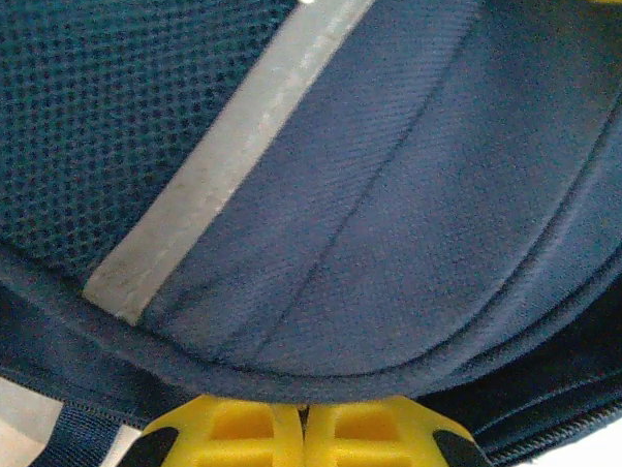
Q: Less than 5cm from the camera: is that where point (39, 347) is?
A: no
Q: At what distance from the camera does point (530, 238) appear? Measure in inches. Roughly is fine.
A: 3in from the camera.
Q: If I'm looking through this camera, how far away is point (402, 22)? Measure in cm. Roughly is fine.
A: It's roughly 7cm from the lens.
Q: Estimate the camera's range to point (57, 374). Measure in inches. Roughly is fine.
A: The camera is 5in from point (57, 374).
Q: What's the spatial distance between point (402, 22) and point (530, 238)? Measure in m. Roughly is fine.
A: ~0.04m
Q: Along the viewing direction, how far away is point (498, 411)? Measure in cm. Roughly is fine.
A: It's roughly 10cm from the lens.
